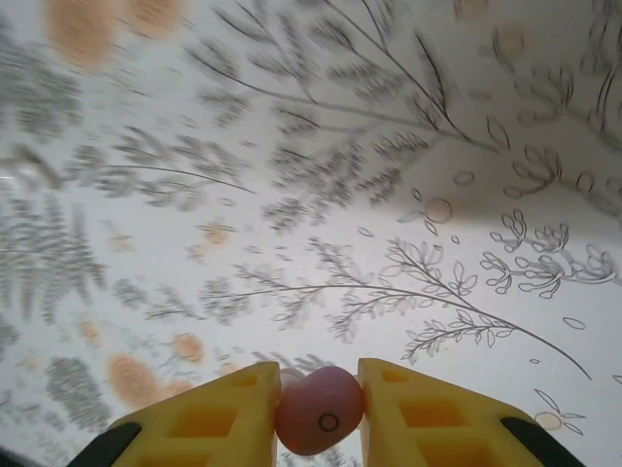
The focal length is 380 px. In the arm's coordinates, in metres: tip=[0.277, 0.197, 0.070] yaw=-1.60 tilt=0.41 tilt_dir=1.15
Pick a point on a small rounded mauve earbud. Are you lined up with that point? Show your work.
Small rounded mauve earbud: at (321, 408)
Going straight down, the gripper lands at: (318, 377)
Offset right in the image ≈ 0.006 m
Offset up in the image ≈ 0.004 m
Image right, in the arm's axes = (cos(yaw), sin(yaw)) = (cos(-1.60), sin(-1.60)) = (-0.029, -1.000)
Image up, in the arm's axes = (-sin(yaw), cos(yaw)) = (1.000, -0.029)
Move = offset right × image right + offset up × image up = 0.006 × (-0.029, -1.000) + 0.004 × (1.000, -0.029) = (0.004, -0.006) m
New position = tip + move = (0.277, 0.197) + (0.004, -0.006) = (0.281, 0.191) m
Length of the move = √(0.004² + (-0.006)²) = 0.007 m
Lined up (within 0.02 m)? 0.007 < 0.02, so yes
